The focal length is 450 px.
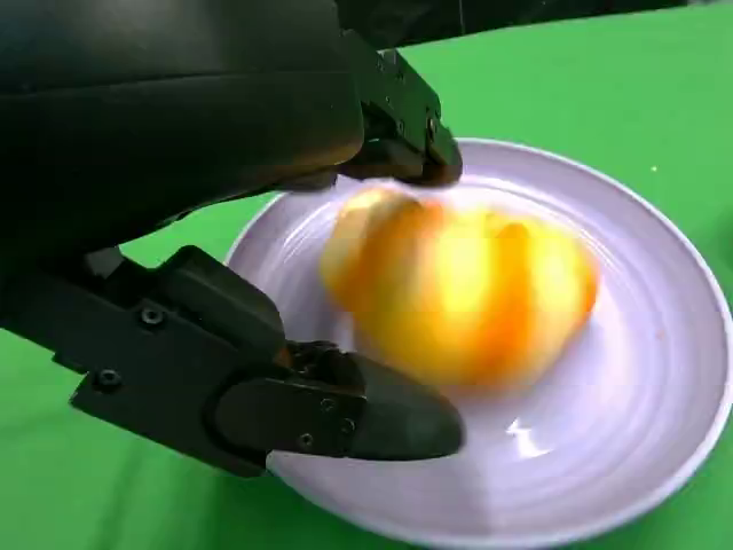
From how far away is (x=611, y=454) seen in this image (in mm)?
141

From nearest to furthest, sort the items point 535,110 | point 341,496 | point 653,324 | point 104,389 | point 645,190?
1. point 104,389
2. point 341,496
3. point 653,324
4. point 645,190
5. point 535,110

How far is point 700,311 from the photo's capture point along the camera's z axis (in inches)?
6.22

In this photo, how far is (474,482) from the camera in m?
0.140

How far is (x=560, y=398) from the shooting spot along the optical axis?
0.159m

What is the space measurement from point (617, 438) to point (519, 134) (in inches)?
8.11

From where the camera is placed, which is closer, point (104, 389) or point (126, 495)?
point (104, 389)

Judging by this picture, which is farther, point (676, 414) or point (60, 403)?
point (60, 403)

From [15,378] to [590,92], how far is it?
0.381 meters

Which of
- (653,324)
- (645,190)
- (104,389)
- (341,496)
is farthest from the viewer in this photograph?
(645,190)

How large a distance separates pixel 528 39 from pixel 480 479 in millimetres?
391

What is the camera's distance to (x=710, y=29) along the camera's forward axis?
37.3 cm

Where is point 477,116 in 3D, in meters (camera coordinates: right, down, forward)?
(0.073, -0.112, 0.313)

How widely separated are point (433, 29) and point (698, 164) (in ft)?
2.002

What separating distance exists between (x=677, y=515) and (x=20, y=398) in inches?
9.72

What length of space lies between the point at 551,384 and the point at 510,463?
0.112 feet

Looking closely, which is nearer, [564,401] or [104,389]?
[104,389]

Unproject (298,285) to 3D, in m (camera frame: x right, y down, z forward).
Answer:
(-0.034, 0.004, 0.208)

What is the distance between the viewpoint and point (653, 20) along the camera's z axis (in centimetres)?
40.3

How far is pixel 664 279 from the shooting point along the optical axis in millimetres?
172

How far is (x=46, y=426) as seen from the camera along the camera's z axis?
6.97 inches

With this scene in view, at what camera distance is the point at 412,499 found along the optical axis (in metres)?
0.133

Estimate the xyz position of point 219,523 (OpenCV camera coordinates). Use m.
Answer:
(-0.050, 0.080, 0.145)
